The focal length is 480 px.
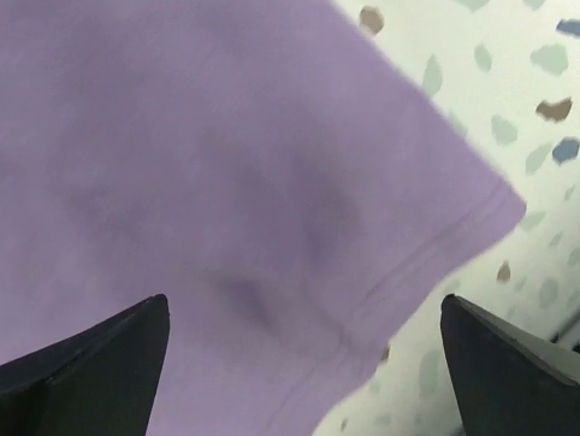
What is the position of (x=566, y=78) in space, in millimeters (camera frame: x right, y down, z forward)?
(122, -62, 208)

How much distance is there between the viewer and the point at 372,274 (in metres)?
0.212

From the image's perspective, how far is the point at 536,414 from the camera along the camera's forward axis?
85 mm

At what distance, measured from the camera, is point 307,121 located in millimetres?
182

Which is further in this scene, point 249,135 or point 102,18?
point 249,135

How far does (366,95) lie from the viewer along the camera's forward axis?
7.31 inches

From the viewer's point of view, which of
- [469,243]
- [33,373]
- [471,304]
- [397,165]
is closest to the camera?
[33,373]

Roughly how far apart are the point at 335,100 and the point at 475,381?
0.113m

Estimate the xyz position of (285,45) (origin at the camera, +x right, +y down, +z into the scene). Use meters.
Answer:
(-0.001, -0.061, 0.172)

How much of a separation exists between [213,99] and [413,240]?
0.350ft

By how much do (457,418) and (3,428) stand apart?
25.2cm

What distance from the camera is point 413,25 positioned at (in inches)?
7.17

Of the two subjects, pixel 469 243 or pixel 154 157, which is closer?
pixel 154 157

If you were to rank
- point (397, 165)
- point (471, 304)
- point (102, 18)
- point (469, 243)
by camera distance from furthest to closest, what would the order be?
point (469, 243)
point (397, 165)
point (102, 18)
point (471, 304)

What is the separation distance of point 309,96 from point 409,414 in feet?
0.584

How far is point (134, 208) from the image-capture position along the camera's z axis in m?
0.174

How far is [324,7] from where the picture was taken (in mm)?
171

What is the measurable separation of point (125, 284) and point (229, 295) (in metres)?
0.040

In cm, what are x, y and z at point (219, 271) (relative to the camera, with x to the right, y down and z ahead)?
(-2.8, 2.2, 19.1)

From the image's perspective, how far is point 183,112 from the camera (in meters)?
0.169

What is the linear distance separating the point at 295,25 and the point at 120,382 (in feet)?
0.423

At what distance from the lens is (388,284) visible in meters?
0.217
